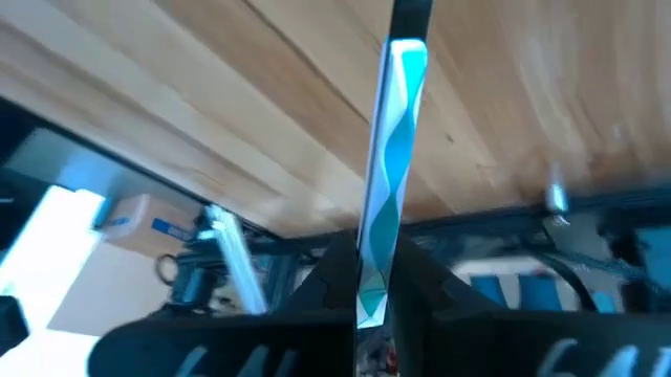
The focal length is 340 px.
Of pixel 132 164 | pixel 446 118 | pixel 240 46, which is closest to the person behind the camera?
pixel 240 46

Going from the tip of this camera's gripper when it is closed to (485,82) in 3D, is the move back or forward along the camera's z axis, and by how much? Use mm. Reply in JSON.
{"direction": "forward", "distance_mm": 64}

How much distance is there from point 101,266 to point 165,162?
369.1 centimetres

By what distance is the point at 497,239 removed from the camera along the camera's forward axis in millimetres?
284

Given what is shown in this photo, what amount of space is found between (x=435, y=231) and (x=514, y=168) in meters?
0.106

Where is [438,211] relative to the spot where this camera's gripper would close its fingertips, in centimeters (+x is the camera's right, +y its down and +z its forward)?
(7.6, 0.2, 19.9)

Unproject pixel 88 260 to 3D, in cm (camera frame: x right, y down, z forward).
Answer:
(-239.3, 67.6, 318.6)

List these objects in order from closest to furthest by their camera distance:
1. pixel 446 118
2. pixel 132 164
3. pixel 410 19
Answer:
pixel 410 19 < pixel 446 118 < pixel 132 164

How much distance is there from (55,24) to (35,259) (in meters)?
4.057

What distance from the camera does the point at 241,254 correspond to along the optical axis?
401mm

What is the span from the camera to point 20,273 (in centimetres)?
307.3

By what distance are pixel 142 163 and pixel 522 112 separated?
1.025 ft

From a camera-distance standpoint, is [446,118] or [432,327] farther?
[446,118]

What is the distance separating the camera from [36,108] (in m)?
0.258

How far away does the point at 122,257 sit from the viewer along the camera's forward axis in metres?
3.300

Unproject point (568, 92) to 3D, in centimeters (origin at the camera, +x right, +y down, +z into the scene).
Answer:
(11.4, -4.8, 17.1)

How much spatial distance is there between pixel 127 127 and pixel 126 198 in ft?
11.864

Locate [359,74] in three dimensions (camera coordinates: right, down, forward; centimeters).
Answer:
(0.9, -6.0, 18.1)

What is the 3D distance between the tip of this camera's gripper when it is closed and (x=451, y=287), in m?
0.041

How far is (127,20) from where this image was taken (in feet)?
0.564

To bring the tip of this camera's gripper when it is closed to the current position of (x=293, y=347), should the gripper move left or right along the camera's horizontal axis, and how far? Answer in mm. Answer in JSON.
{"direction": "left", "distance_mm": 16}

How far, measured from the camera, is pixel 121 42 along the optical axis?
0.186m

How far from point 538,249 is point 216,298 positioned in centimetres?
55.8

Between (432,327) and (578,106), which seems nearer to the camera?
(432,327)

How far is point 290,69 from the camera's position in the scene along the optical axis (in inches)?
7.26

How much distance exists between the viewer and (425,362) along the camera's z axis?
0.230 feet

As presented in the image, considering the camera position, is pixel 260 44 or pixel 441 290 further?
pixel 260 44
